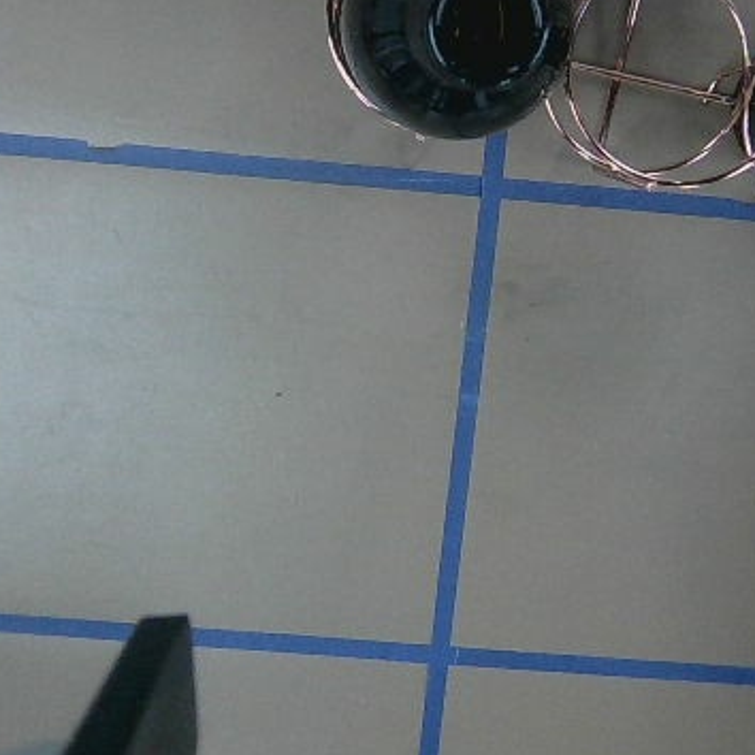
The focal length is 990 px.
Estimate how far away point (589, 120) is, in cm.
46.0
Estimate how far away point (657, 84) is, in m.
0.452
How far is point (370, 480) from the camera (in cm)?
48.3
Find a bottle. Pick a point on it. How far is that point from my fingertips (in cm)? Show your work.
Where the fingertips would meet: pixel (488, 630), depth ≈ 16.0 cm
Bottle: pixel (455, 30), depth ≈ 20.1 cm
Ahead = object depth - fingertip depth = 20.1 - 16.0 = 4.1 cm
Right of the fingertips ≈ -0.4 cm
Down from the fingertips ≈ -10.7 cm
Total distance = sqrt(ahead^2 + right^2 + down^2) = sqrt(4.1^2 + (-0.4)^2 + (-10.7)^2) = 11.5 cm
